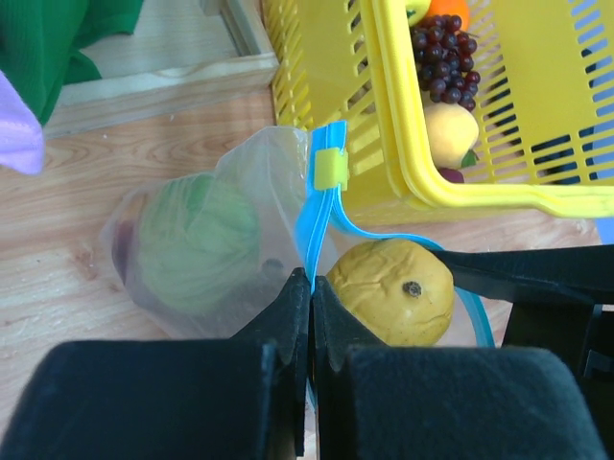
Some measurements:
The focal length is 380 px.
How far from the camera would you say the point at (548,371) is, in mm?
Depth: 33 millimetres.

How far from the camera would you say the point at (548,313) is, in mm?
Depth: 173 millimetres.

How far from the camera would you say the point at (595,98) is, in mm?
Depth: 375 millimetres.

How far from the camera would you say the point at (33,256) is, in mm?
Depth: 303 millimetres.

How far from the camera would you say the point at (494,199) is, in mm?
Depth: 194 millimetres.

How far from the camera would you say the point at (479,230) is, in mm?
Depth: 535 millimetres.

